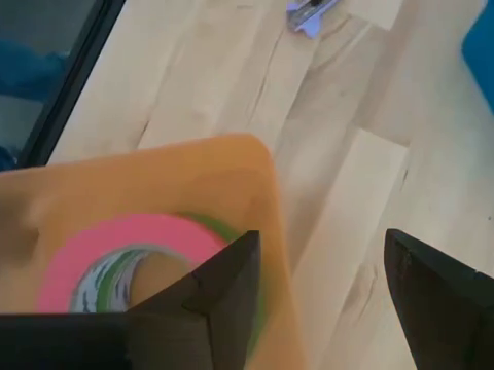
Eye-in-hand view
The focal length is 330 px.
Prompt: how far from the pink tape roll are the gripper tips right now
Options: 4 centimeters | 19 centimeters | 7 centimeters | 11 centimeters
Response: 11 centimeters

